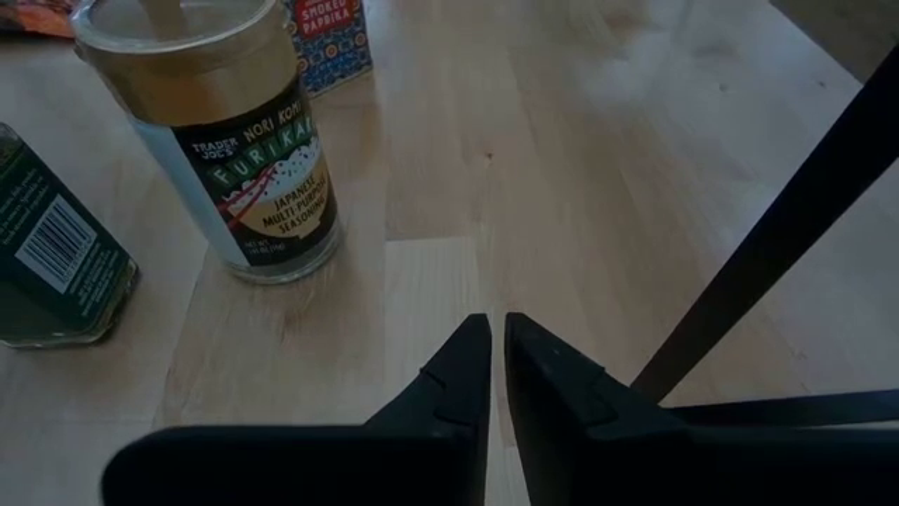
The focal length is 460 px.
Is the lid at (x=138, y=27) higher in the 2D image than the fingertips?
Yes.

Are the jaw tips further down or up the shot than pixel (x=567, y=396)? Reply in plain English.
In the shot, the jaw tips appear further up.

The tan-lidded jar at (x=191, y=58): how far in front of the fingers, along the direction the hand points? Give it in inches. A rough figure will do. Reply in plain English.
Along the gripper's pointing direction, the tan-lidded jar at (x=191, y=58) lies ahead of the fingertips by 2 inches.

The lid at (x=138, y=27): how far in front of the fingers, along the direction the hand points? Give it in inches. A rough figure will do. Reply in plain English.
Along the gripper's pointing direction, the lid at (x=138, y=27) lies ahead of the fingertips by 2 inches.

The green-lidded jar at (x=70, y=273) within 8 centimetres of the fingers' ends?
no

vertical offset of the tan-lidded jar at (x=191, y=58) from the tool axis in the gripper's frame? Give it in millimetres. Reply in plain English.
The gripper's vertical error to the tan-lidded jar at (x=191, y=58), expressed in its own frame, is 63 millimetres up.

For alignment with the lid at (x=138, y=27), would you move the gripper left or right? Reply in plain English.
Relative to the end effector, the lid at (x=138, y=27) falls on the left.

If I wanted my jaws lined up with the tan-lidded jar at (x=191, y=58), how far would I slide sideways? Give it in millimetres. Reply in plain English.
The side-to-side move that centers the gripper on the tan-lidded jar at (x=191, y=58) is 85 millimetres left.

